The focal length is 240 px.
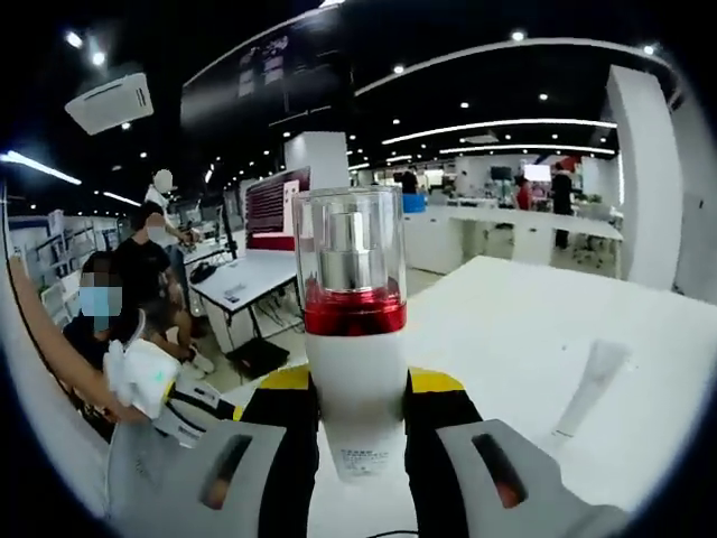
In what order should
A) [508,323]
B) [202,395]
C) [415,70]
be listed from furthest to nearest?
[415,70] > [508,323] > [202,395]

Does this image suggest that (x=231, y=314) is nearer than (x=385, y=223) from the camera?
No

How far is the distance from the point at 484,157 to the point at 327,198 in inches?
247.64

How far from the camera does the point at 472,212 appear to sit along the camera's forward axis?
278.6cm

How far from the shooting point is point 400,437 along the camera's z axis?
3.32 inches

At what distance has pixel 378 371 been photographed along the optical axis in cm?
7.9

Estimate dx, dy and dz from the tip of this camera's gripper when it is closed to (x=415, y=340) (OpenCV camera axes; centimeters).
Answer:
(11.7, 12.3, 40.0)

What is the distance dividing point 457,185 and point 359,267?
600.6cm

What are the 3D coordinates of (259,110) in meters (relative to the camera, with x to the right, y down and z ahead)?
(-0.255, -0.389, 0.468)

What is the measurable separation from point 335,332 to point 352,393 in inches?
1.03

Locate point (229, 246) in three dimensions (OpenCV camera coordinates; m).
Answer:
(-0.821, -0.114, 1.324)

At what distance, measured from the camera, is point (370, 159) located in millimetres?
5324

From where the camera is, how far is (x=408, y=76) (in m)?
2.61

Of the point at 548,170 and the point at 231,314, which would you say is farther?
the point at 548,170

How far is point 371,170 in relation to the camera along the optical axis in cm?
531.4

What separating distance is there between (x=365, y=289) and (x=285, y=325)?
2.11 m

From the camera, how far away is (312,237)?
7.9cm

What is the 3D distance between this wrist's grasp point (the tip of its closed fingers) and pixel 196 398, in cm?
24.6

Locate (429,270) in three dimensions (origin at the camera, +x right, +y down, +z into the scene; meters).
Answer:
(0.887, 0.082, 2.951)

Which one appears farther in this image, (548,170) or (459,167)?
(459,167)

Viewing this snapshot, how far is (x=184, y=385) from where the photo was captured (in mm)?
199

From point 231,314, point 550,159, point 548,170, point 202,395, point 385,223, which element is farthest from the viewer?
point 550,159

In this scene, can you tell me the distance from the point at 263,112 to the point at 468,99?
4.29m

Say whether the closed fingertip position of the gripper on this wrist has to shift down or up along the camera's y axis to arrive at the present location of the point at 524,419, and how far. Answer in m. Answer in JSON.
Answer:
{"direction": "down", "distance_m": 0.195}

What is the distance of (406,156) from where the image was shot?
17.467 ft

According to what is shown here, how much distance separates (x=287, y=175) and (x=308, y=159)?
14.062 feet

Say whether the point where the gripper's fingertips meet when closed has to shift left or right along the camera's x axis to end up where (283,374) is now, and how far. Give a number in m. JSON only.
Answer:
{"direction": "left", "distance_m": 0.045}
